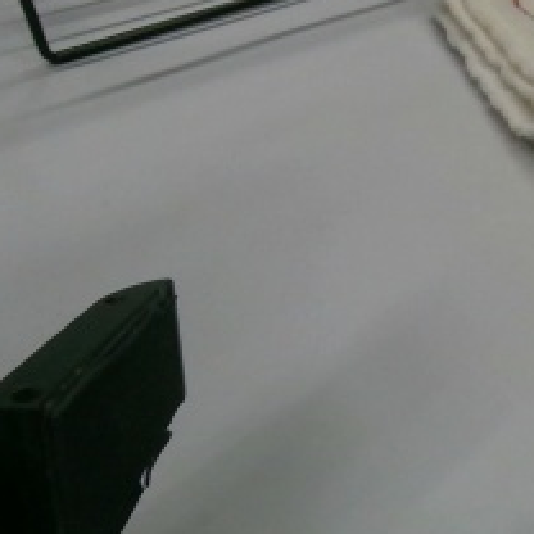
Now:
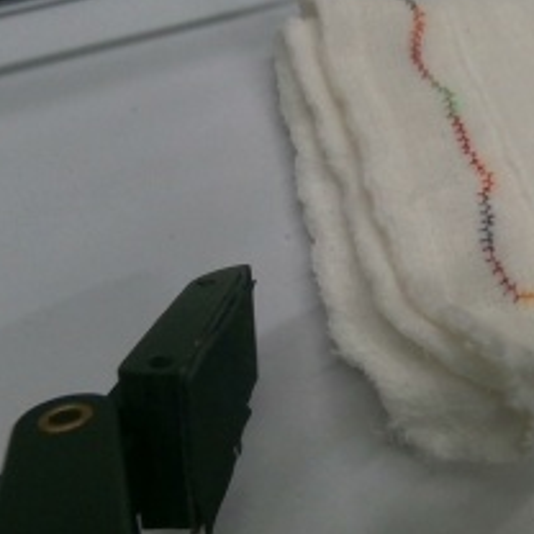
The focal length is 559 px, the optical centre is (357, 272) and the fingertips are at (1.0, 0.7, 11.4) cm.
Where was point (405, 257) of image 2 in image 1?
out of view
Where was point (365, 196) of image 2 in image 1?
[513, 66]
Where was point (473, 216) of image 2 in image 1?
out of view
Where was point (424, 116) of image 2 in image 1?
[531, 31]
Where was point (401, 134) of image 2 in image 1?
[523, 38]
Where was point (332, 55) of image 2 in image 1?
[473, 6]
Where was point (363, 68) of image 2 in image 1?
[492, 11]
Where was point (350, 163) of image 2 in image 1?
[499, 55]
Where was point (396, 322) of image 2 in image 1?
out of view
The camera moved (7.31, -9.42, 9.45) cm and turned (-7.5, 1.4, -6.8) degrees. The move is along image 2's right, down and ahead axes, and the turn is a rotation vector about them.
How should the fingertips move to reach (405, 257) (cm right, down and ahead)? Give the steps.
Match in image 1: out of view, so can't triangulate
Estimated depth ≈ 13.5 cm
Right of the camera = (x − centre x) × depth ÷ focal length = (405 − 357) × 13.5 ÷ 559 = 1.2 cm
Down from the camera = (y − centre y) × depth ÷ focal length = (257 − 272) × 13.5 ÷ 559 = -0.4 cm
Offset = (right, down, depth) − fingertips = (1.2, -0.4, 13.5) − (1.0, 0.7, 11.4) = (0.2, -1.1, 2.1) cm
Between the fingers? no
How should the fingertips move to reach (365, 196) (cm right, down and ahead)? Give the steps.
Match in image 1: (513, 66)
Lens distortion: small
Without the rotation = (513, 66) rotated by (7.5, -1.4, 6.8) degrees = (536, 1)
Disparity in y = 1 − 196 = -195 px
Pixels from centre = 1 − 272 = -271 px
Depth = (focal length × move down − pixels from centre × move ahead) ÷ disparity = (559 × (-9.42) − (-271) × 9.45) ÷ (-195) = (-5265.78 − (-2560.95)) ÷ (-195) = -2704.83 ÷ (-195) = 13.9 cm
Right of the camera = (x − centre x) × depth ÷ focal length = (365 − 357) × 13.9 ÷ 559 = 0.2 cm
Down from the camera = (y − centre y) × depth ÷ focal length = (196 − 272) × 13.9 ÷ 559 = -1.9 cm
Offset = (right, down, depth) − fingertips = (0.2, -1.9, 13.9) − (1.0, 0.7, 11.4) = (-0.8, -2.6, 2.5) cm
Between the fingers? no
